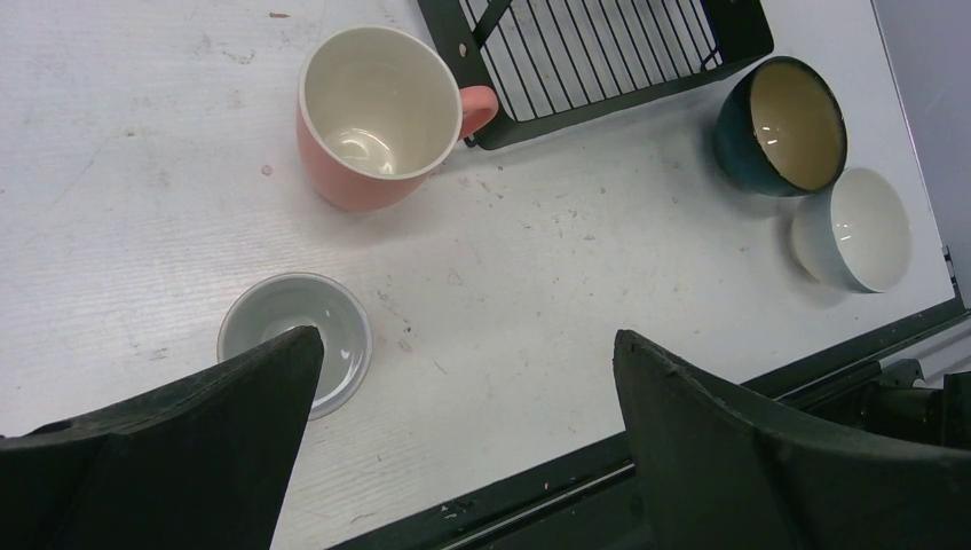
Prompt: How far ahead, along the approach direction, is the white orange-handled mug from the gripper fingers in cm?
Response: 19.6

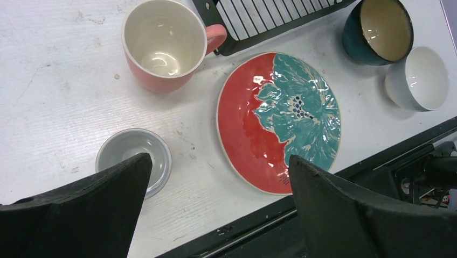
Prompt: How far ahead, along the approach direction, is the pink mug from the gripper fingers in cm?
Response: 17.9

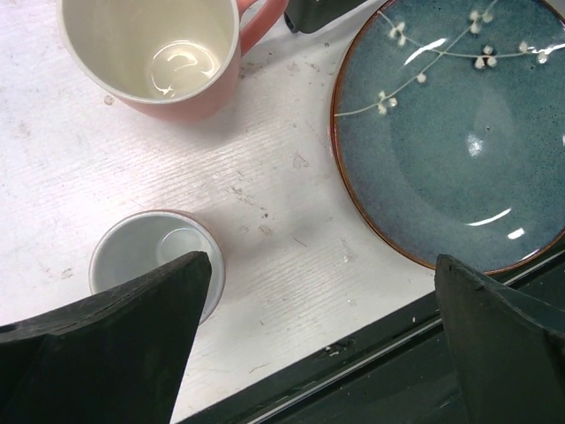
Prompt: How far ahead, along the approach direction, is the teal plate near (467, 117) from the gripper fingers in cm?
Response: 16.2

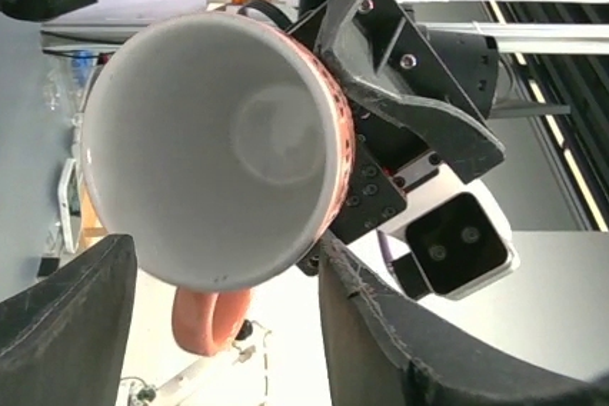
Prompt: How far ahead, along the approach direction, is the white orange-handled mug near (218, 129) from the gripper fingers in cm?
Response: 3.3

